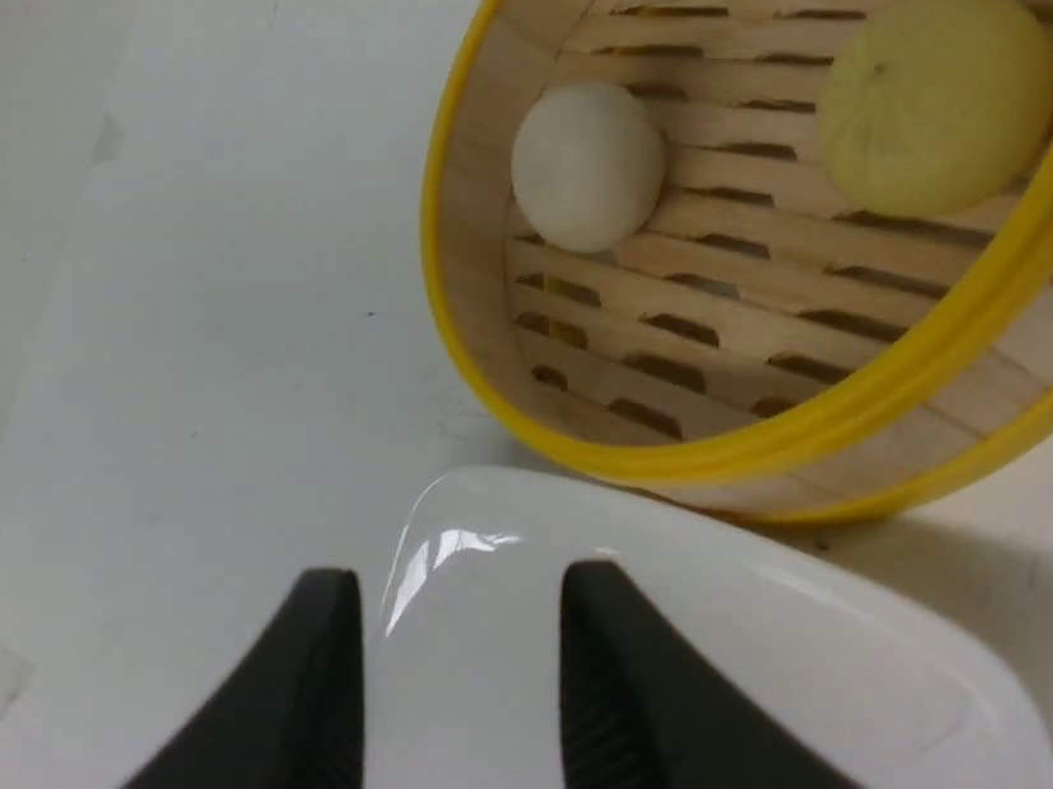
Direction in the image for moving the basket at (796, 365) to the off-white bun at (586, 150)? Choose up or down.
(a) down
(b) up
b
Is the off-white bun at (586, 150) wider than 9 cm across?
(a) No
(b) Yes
a
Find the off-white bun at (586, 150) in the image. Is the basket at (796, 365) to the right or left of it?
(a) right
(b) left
a
